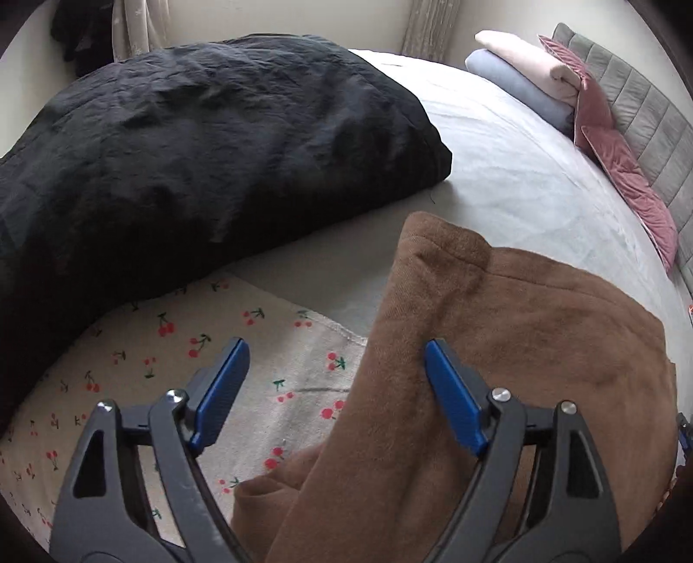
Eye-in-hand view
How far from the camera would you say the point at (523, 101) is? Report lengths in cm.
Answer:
74.0 cm.
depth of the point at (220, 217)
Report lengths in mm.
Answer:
131 mm.
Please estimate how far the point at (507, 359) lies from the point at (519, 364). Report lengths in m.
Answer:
0.008 m.
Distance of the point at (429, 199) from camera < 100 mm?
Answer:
No.
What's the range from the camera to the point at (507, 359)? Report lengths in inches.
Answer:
4.5 in.
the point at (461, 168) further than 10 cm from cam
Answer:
Yes.
